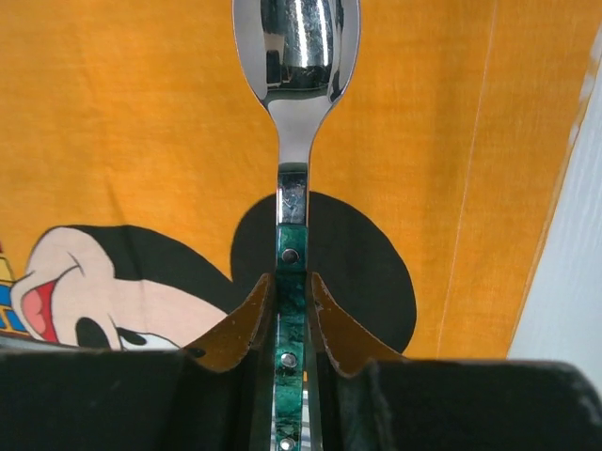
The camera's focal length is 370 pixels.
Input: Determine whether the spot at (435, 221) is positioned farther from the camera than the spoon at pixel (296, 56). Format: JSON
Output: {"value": true}
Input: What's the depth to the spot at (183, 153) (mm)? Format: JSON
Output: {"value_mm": 243}
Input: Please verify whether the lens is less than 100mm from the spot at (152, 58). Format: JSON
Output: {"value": false}
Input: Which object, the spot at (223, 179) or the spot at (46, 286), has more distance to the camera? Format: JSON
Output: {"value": "spot at (46, 286)"}
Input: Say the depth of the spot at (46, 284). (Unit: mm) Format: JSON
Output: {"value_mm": 335}
